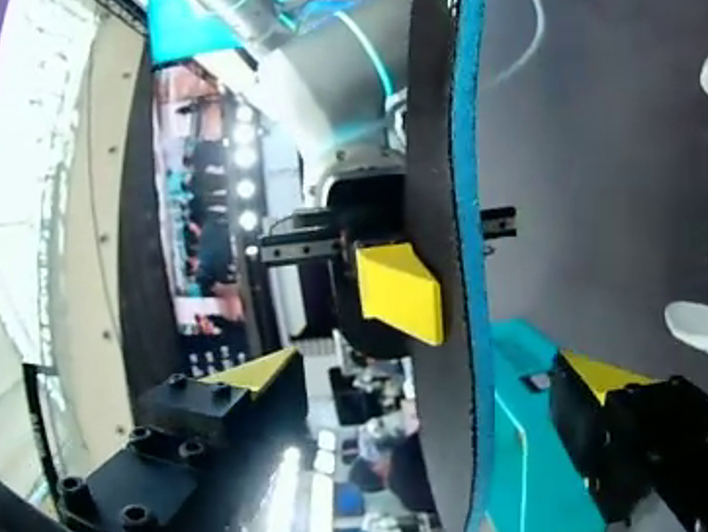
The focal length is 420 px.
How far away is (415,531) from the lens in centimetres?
477.4

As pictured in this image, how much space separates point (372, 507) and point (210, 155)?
18.296 ft

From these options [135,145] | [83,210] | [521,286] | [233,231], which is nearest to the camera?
[521,286]

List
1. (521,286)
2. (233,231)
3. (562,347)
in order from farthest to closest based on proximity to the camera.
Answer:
(233,231)
(521,286)
(562,347)

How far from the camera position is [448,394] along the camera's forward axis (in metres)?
0.12

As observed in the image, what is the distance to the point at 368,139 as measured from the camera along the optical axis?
1.115 feet

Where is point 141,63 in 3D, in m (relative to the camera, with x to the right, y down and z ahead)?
(-3.320, -2.786, 5.072)

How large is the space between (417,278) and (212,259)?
6.37 metres

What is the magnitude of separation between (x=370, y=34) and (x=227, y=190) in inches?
238.71

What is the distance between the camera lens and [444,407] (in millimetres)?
126

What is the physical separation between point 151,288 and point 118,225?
0.98 metres

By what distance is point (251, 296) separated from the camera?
20.576ft

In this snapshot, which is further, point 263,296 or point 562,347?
point 263,296

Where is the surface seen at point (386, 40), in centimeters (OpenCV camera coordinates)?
(2.1, -18.2, 30.0)

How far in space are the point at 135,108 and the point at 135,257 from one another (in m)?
2.10

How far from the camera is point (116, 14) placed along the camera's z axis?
4401 millimetres

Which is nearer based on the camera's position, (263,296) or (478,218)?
(478,218)

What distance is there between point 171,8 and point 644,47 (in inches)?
63.57

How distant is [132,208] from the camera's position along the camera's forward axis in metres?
5.25

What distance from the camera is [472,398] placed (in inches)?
3.71

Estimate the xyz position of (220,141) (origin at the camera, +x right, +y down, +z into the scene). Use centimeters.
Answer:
(-207.0, -177.3, 582.4)

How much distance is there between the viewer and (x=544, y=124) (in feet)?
1.75

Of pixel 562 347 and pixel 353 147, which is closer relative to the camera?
pixel 353 147
